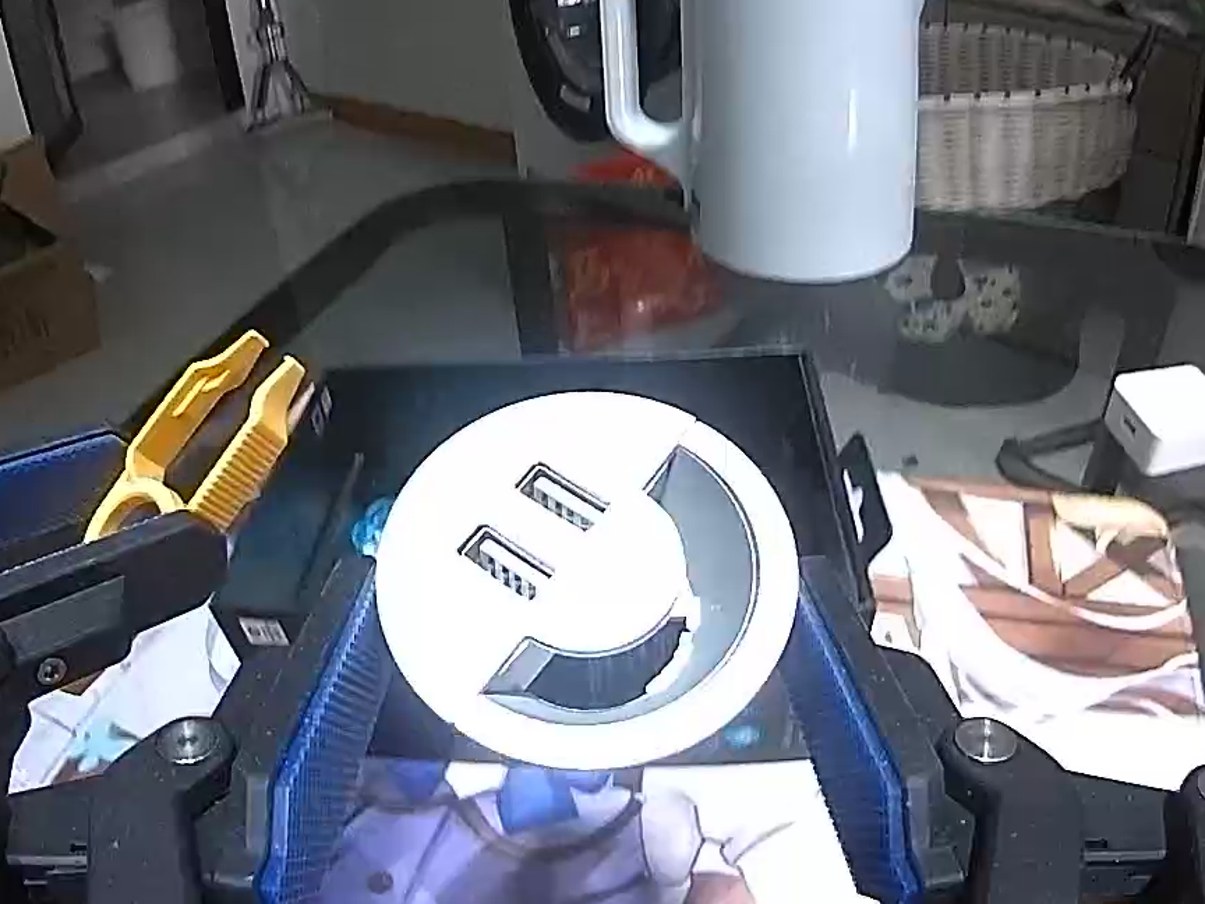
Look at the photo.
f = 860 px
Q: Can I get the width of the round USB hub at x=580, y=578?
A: 5.6 cm
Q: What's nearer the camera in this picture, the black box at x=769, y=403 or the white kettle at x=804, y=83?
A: The black box
